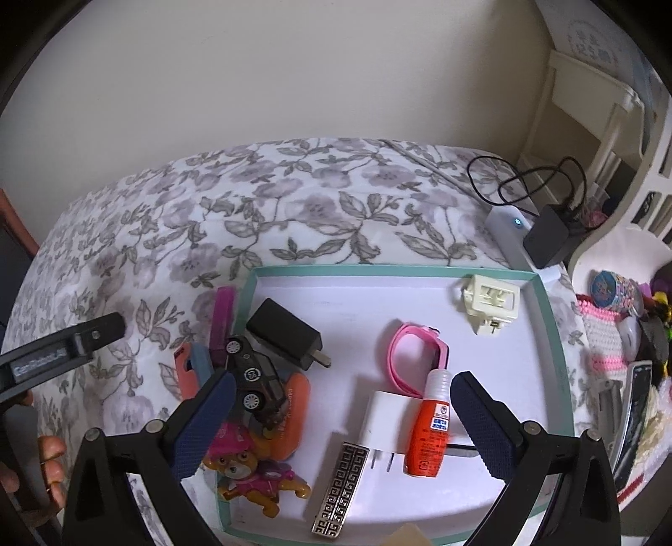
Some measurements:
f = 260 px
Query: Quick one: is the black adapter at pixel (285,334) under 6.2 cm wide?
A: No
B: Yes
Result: B
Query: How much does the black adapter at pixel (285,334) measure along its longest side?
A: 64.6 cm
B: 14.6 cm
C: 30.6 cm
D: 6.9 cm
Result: D
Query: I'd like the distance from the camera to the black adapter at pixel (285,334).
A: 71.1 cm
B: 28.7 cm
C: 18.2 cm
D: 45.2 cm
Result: C
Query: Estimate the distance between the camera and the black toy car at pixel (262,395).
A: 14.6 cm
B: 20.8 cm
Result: A
